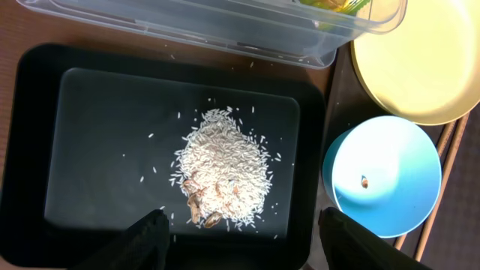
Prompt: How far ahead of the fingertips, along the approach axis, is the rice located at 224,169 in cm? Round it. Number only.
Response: 14

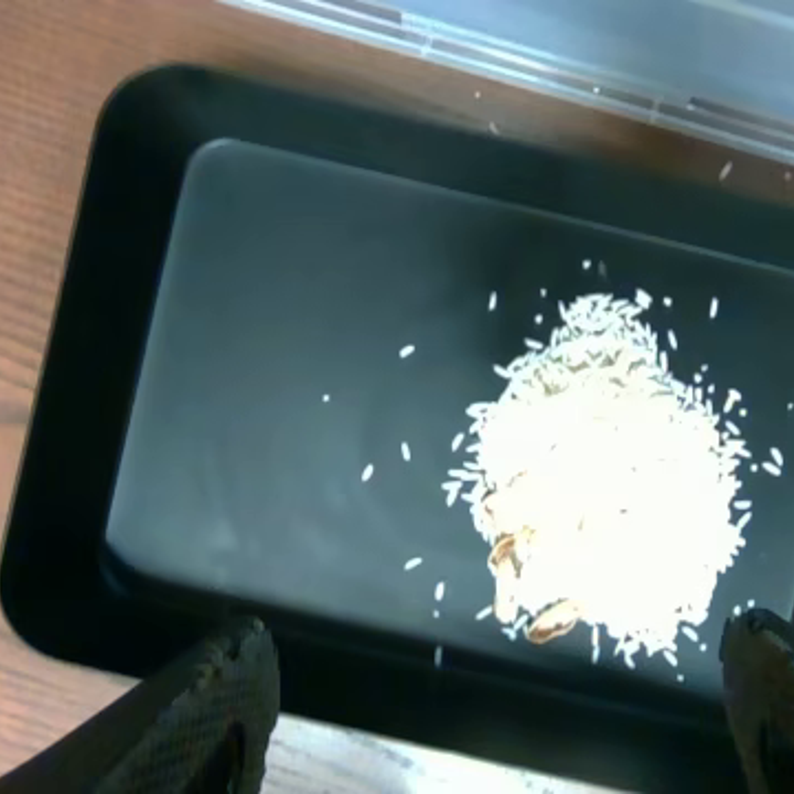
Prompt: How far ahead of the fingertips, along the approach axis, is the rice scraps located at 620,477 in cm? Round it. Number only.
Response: 14

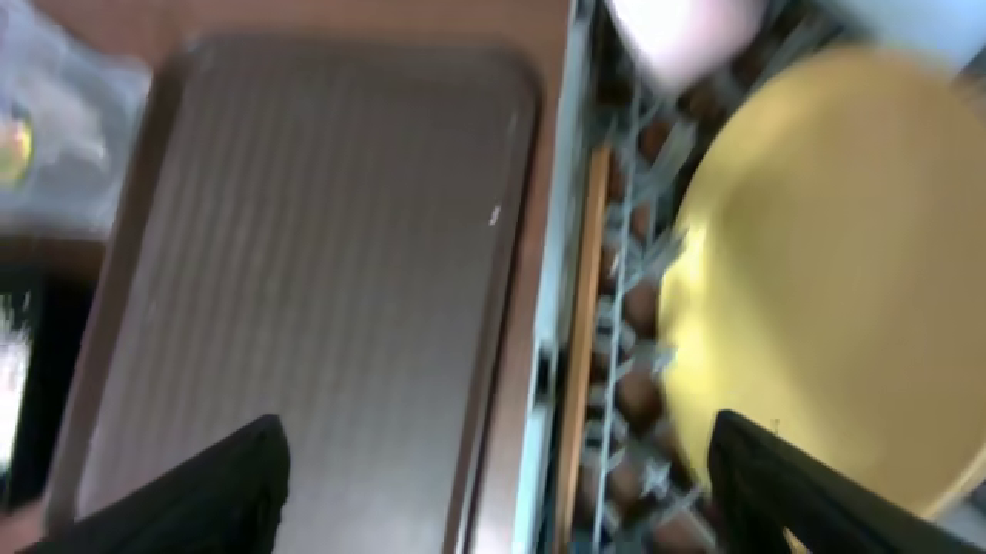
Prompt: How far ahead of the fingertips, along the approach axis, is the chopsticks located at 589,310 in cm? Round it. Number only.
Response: 19

